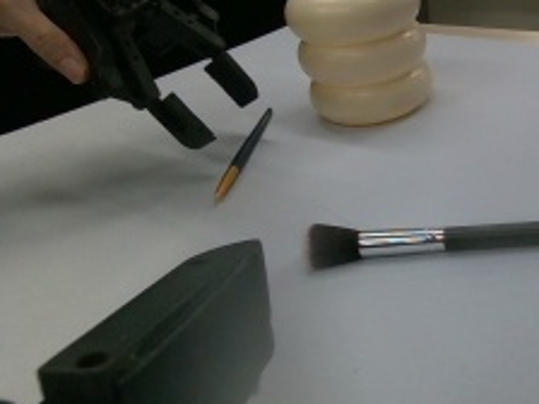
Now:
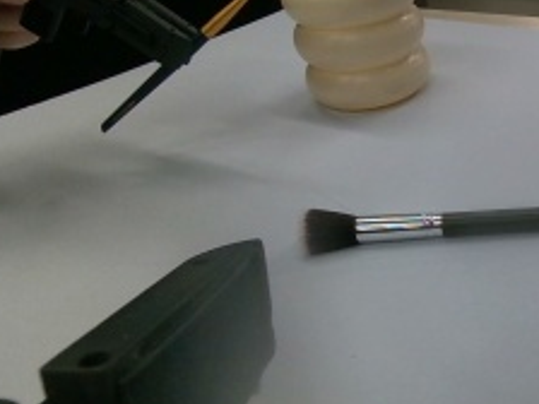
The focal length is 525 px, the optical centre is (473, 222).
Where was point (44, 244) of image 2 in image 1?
[51, 259]
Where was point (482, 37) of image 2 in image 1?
[484, 51]
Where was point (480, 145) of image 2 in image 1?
[481, 159]
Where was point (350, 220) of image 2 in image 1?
[353, 234]
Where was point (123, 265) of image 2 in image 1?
[129, 280]
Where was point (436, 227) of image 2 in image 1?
[438, 241]
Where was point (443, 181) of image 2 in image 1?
[446, 195]
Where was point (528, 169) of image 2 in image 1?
[529, 183]
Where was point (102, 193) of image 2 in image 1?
[108, 208]
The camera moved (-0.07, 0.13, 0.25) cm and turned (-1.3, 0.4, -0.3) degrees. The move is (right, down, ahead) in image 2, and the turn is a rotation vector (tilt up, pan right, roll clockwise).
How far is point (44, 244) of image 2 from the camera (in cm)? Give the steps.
Same point in image 1: (51, 259)
Lens distortion: small
With the camera's turn undone = (51, 259) rotated by (1.3, -0.4, 0.3) degrees = (45, 245)
Disparity in x = 45 − 44 = 1 px, too small to triangulate
Estimated depth ≈ 31.1 cm
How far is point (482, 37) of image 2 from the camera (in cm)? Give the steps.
Same point in image 1: (484, 51)
Lens distortion: small
With the camera's turn undone = (484, 51) rotated by (1.3, -0.4, 0.3) degrees = (481, 38)
Disparity in x = 481 − 482 = -1 px, too small to triangulate
Estimated depth ≈ 52.2 cm
